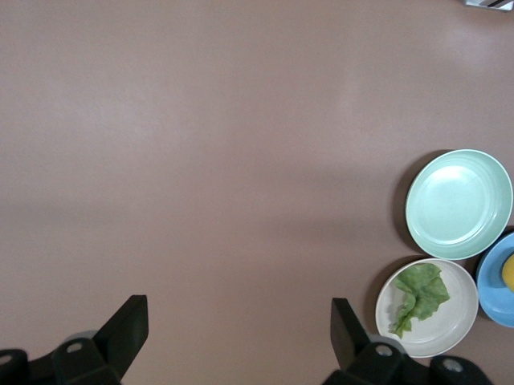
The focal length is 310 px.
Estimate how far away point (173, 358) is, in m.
0.565
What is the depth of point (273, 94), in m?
0.505
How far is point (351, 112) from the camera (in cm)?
52.0
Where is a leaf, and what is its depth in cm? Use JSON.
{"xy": [422, 284], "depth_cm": 57.1}
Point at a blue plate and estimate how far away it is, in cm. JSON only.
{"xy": [495, 296], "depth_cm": 59.3}
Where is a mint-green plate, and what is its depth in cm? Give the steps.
Pixel: (459, 196)
Edges: (418, 244), (500, 163)
Span in pixels = sqrt((500 - 418)^2 + (244 - 163)^2) = 115 px
Real span: about 19.6 cm
Depth = focal length * real span / span in pixels = 310 * 19.6 / 115 = 52.8 cm
